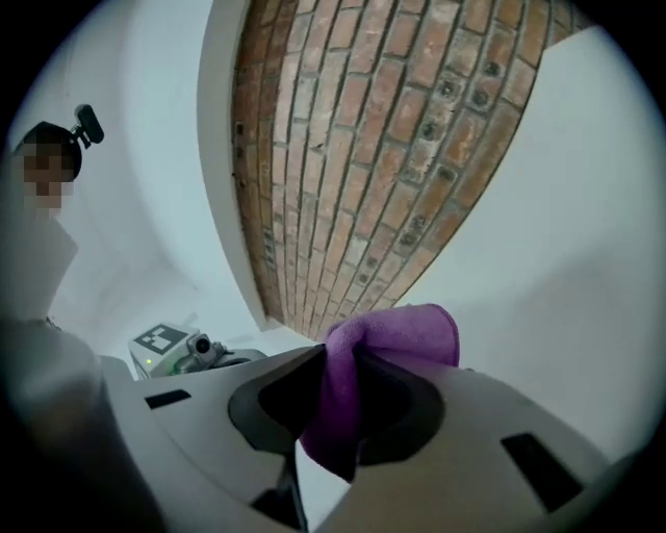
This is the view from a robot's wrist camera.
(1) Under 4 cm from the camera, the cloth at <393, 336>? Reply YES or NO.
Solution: NO.
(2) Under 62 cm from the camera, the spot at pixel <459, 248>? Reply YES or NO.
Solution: YES.
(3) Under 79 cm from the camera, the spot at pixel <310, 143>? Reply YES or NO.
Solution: YES.
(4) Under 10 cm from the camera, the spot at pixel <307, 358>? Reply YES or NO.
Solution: YES.
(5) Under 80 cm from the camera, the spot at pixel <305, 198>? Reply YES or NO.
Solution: YES.
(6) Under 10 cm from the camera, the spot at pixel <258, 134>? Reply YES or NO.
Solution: NO.
